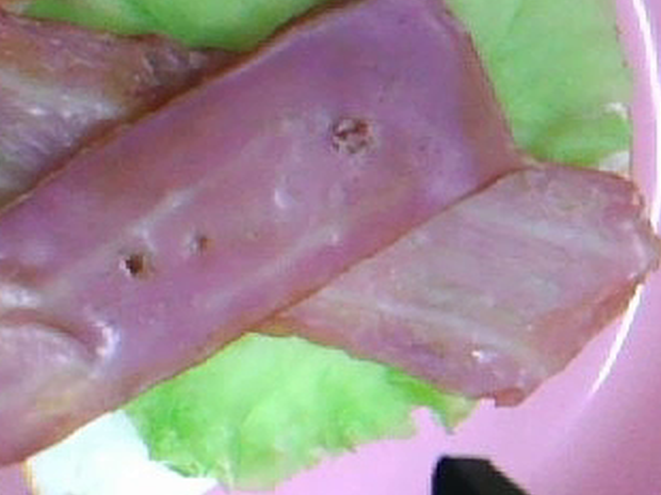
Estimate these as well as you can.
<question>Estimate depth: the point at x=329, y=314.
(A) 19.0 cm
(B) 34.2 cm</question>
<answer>A</answer>
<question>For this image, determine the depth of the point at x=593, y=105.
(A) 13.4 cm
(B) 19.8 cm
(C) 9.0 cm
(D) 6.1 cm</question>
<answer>B</answer>
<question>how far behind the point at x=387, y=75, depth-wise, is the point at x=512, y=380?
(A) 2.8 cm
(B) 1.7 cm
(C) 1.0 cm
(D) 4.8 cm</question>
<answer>A</answer>
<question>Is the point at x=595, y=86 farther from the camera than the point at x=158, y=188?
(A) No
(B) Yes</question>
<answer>B</answer>
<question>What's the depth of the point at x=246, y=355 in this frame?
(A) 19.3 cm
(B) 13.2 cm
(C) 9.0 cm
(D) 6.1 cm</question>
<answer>A</answer>
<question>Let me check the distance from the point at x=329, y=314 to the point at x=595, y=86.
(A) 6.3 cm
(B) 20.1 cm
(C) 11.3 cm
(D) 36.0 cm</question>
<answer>A</answer>
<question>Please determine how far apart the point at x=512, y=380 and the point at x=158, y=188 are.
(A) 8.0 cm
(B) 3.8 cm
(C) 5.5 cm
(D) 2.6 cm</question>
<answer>A</answer>
